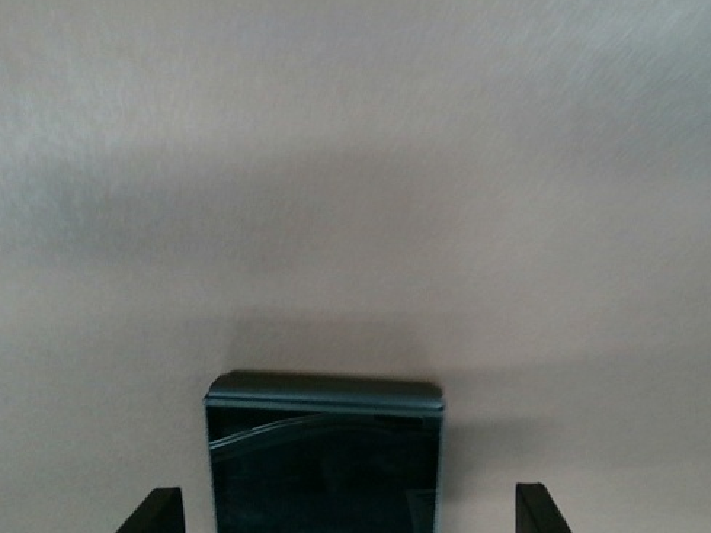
Measured from the camera, the surface at (223,514) is seventeen centimetres away.
The range from the camera to the surface at (258,228) is seventeen centimetres.
The distance between the lens and the surface at (448,385) is seventeen centimetres.
In camera coordinates, the surface at (313,127) has a depth of sixteen centimetres.
Along the camera's viewing axis, the surface at (101,296) is eighteen centimetres out.
In the depth comparison of the surface at (566,471) and the surface at (297,5), the closer one is the surface at (297,5).
The distance separating the surface at (566,471) and the surface at (258,228) is roughly twelve centimetres.
